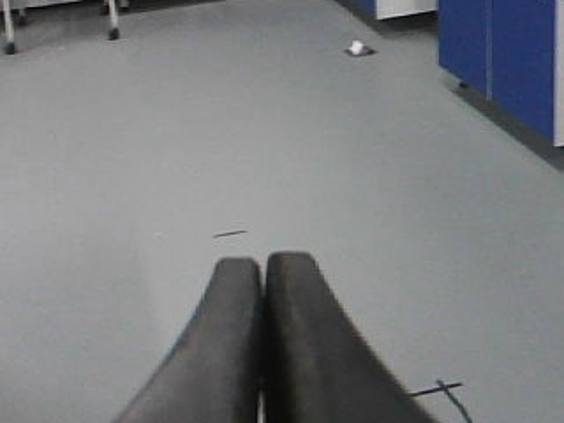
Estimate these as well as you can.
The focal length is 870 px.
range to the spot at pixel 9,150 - 2.893m
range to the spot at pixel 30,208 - 2.492m
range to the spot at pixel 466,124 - 2.806m
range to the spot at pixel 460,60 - 2.897m
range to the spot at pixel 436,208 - 2.329m
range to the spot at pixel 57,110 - 3.221m
